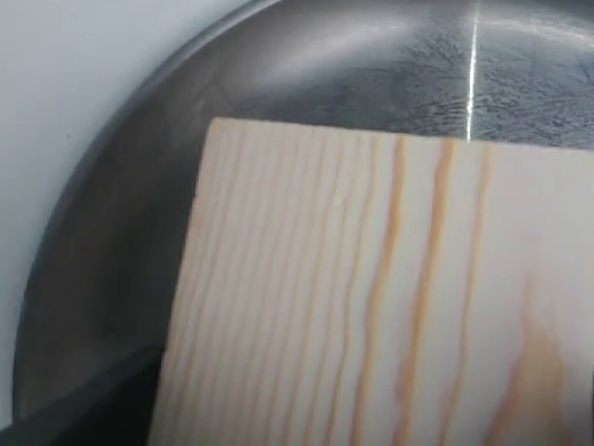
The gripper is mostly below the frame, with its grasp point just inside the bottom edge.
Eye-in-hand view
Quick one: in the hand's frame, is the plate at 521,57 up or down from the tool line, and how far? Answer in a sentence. The up/down move of the end effector in its own frame that lines it up with the plate at 521,57 is 6.2 centimetres up.
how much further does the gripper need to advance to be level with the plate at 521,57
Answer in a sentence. For the fingertips to be even with the plate at 521,57, the arm must advance 10.3 centimetres.
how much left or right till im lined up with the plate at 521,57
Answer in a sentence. Measured sideways from the fingers, the position of the plate at 521,57 is 4.4 centimetres right.
